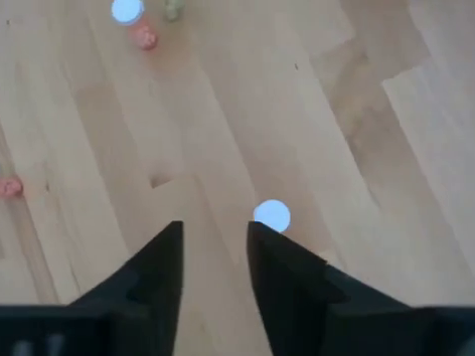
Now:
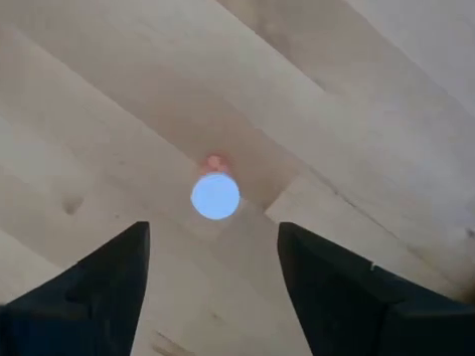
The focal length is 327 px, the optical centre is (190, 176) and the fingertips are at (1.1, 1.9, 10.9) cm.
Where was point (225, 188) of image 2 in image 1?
[283, 210]
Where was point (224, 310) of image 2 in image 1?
[215, 321]
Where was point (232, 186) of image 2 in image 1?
[287, 214]
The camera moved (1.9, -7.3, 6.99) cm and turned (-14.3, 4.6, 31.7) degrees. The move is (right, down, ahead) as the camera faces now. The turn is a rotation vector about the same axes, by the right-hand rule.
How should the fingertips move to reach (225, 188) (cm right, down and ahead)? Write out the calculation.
Same point in image 1: (283, 210)
Lens distortion: small
With the camera's turn undone = (283, 210) rotated by (14.3, -4.6, -31.7) degrees = (240, 85)
Parallax in y = 85 - 188 = -103 px
Pixels from centre = 85 - 176 = -91 px
Depth = (focal length * move down - pixels from centre * move ahead) / parallax = (327 * (-7.3) - (-91) * 6.99) / (-103) = (-2387.1 - (-636.09)) / (-103) = -1751.01 / (-103) = 17.0 cm
Right of the camera = (x - centre x) * depth / focal length = (225 - 190) * 17.0 / 327 = 1.8 cm
Down from the camera = (y - centre y) * depth / focal length = (188 - 176) * 17.0 / 327 = 0.6 cm
Offset = (right, down, depth) - fingertips = (1.8, 0.6, 17.0) - (1.1, 1.9, 10.9) = (0.7, -1.3, 6.1) cm
If I closed now, would that point be between the fingertips? no
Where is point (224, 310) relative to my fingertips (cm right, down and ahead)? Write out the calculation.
Same point in image 1: (215, 321)
Lens distortion: small
With the camera's turn undone = (215, 321) rotated by (14.3, -4.6, -31.7) degrees = (235, 210)
Parallax in y = 210 - 310 = -100 px
Pixels from centre = 210 - 176 = 34 px
Depth = (focal length * move down - pixels from centre * move ahead) / parallax = (327 * (-7.3) - 34 * 6.99) / (-100) = (-2387.1 - 237.66) / (-100) = -2624.76 / (-100) = 26.2 cm
Right of the camera = (x - centre x) * depth / focal length = (224 - 190) * 26.2 / 327 = 2.7 cm
Down from the camera = (y - centre y) * depth / focal length = (310 - 176) * 26.2 / 327 = 10.7 cm
Offset = (right, down, depth) - fingertips = (2.7, 10.7, 26.2) - (1.1, 1.9, 10.9) = (1.6, 8.8, 15.3) cm
If I closed now, would that point be between the fingertips? no
